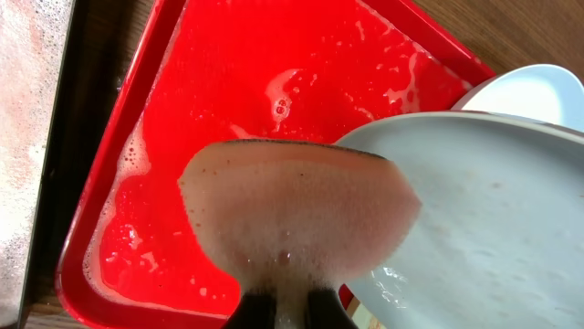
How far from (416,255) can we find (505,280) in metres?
0.042

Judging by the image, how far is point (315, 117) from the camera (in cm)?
22.7

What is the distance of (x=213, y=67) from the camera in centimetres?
19.4

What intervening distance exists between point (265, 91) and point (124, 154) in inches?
4.03

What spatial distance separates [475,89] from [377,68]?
0.091 meters

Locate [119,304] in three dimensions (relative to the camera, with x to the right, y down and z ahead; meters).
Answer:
(-0.127, 0.102, 0.215)

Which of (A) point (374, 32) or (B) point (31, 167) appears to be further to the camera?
(A) point (374, 32)

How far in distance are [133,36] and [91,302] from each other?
0.180 meters

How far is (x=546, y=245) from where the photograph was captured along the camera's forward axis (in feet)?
0.403

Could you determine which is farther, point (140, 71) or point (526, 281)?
point (140, 71)

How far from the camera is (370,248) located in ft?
0.270

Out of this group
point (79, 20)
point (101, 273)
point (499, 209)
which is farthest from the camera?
point (101, 273)

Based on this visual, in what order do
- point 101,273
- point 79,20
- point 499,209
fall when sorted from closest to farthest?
1. point 499,209
2. point 79,20
3. point 101,273

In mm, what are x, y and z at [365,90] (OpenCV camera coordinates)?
(58, -59, 234)

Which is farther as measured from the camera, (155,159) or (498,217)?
(155,159)

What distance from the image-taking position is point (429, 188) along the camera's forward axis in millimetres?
139

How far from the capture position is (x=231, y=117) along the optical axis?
0.678 feet

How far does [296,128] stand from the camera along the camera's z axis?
224 mm

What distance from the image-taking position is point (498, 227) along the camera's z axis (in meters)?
0.131

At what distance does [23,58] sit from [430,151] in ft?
0.703

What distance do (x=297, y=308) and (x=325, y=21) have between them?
19.6cm

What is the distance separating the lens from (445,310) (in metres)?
0.178

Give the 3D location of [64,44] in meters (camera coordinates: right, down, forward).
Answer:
(-0.127, -0.067, 0.163)
